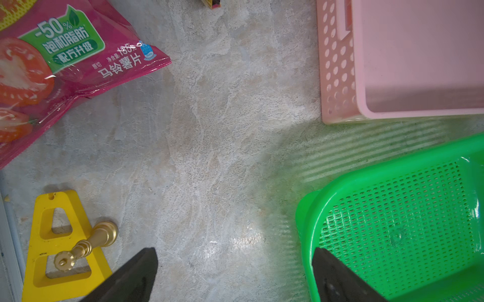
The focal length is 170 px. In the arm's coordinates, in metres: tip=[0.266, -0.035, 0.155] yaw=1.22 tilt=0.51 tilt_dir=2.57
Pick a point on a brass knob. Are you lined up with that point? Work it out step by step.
Brass knob: at (103, 236)
Going straight down, the gripper lands at: (223, 197)
Error right in the picture ≈ -0.146 m
Error up in the picture ≈ -0.037 m
Picture right, in the arm's axes = (cos(yaw), sin(yaw)) = (cos(1.22), sin(1.22)) = (0.344, 0.939)
Picture up, in the arm's axes = (-sin(yaw), cos(yaw)) = (-0.939, 0.344)
Move = error right × picture right + error up × picture up = -0.146 × (0.344, 0.939) + (-0.037) × (-0.939, 0.344) = (-0.015, -0.150) m
Target = tip + move = (0.266, -0.035) + (-0.015, -0.150) = (0.251, -0.185) m
Length of the move = √((-0.015)² + (-0.150)²) = 0.151 m
Lined up (within 0.02 m)? 0.151 ≥ 0.02, so no
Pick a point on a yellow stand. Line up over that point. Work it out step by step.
Yellow stand: at (42, 288)
Going straight down, the gripper lands at: (223, 197)
Error right in the picture ≈ -0.217 m
Error up in the picture ≈ -0.094 m
Picture right, in the arm's axes = (cos(yaw), sin(yaw)) = (cos(1.22), sin(1.22)) = (0.344, 0.939)
Picture up, in the arm's axes = (-sin(yaw), cos(yaw)) = (-0.939, 0.344)
Move = error right × picture right + error up × picture up = -0.217 × (0.344, 0.939) + (-0.094) × (-0.939, 0.344) = (0.014, -0.236) m
Target = tip + move = (0.266, -0.035) + (0.014, -0.236) = (0.280, -0.271) m
Length of the move = √(0.014² + (-0.236)²) = 0.236 m
Lined up to begin with (within 0.02 m)? 0.236 ≥ 0.02, so no
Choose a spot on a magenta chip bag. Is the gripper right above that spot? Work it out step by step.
Magenta chip bag: at (73, 49)
Going straight down, the gripper lands at: (223, 197)
Error right in the picture ≈ -0.147 m
Error up in the picture ≈ 0.149 m
Picture right, in the arm's axes = (cos(yaw), sin(yaw)) = (cos(1.22), sin(1.22)) = (0.344, 0.939)
Picture up, in the arm's axes = (-sin(yaw), cos(yaw)) = (-0.939, 0.344)
Move = error right × picture right + error up × picture up = -0.147 × (0.344, 0.939) + 0.149 × (-0.939, 0.344) = (-0.190, -0.087) m
Target = tip + move = (0.266, -0.035) + (-0.190, -0.087) = (0.076, -0.122) m
Length of the move = √((-0.190)² + (-0.087)²) = 0.209 m
Lined up (within 0.02 m)? 0.209 ≥ 0.02, so no
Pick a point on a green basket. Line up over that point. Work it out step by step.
Green basket: at (394, 217)
Going straight down, the gripper lands at: (223, 197)
Error right in the picture ≈ 0.255 m
Error up in the picture ≈ -0.030 m
Picture right, in the arm's axes = (cos(yaw), sin(yaw)) = (cos(1.22), sin(1.22)) = (0.344, 0.939)
Picture up, in the arm's axes = (-sin(yaw), cos(yaw)) = (-0.939, 0.344)
Move = error right × picture right + error up × picture up = 0.255 × (0.344, 0.939) + (-0.030) × (-0.939, 0.344) = (0.116, 0.229) m
Target = tip + move = (0.266, -0.035) + (0.116, 0.229) = (0.382, 0.194) m
Length of the move = √(0.116² + 0.229²) = 0.257 m
Lined up to begin with (within 0.02 m)? 0.257 ≥ 0.02, so no
